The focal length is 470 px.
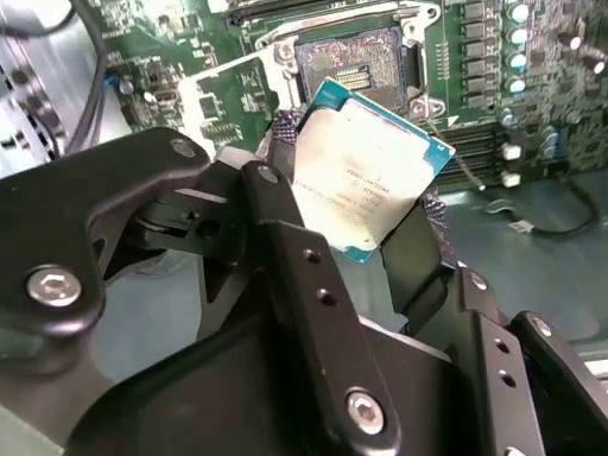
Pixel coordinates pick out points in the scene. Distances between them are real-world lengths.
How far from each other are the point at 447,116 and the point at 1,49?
0.272 m

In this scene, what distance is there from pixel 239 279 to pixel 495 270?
201 millimetres

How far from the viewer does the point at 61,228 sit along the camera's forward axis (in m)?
0.070

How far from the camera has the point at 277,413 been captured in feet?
0.209

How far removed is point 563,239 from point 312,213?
183mm

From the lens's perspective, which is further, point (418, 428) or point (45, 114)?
point (45, 114)

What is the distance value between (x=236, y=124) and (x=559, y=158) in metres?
0.208

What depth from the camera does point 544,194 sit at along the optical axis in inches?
11.71

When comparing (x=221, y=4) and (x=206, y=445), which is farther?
(x=221, y=4)

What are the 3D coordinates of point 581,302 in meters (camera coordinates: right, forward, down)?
(0.136, 0.228, 0.036)

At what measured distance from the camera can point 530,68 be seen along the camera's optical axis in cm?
26.4

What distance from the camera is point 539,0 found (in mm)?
243

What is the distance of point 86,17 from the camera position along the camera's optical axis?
251 mm

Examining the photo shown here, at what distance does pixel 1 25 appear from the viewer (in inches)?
10.84

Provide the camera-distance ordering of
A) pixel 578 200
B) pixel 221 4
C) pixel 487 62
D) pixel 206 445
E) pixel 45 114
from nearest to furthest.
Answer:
pixel 206 445 < pixel 221 4 < pixel 487 62 < pixel 578 200 < pixel 45 114

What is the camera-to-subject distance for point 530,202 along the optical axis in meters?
0.295

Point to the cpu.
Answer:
[369, 176]

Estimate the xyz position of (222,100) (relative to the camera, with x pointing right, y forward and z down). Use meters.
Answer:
(-0.049, 0.285, -0.078)
